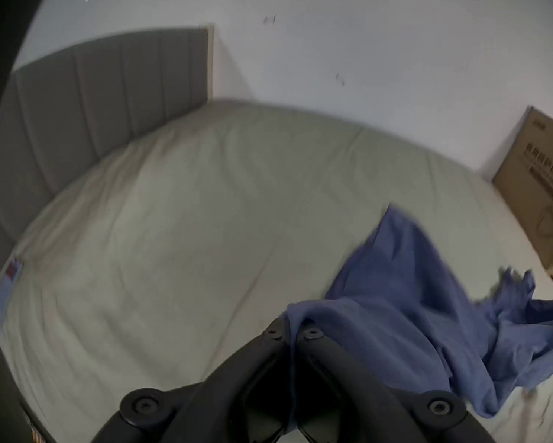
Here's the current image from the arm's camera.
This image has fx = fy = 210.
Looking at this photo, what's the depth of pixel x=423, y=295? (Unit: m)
0.248 meters
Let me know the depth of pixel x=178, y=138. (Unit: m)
0.540 meters
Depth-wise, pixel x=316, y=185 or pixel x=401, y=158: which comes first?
pixel x=316, y=185
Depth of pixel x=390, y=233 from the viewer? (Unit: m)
0.329 meters
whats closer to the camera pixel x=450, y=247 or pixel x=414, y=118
pixel x=450, y=247
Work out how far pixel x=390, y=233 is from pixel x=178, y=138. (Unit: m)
0.582 meters
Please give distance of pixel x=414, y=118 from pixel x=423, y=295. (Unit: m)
0.842 meters
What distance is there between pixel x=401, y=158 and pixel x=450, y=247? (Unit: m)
0.375 meters
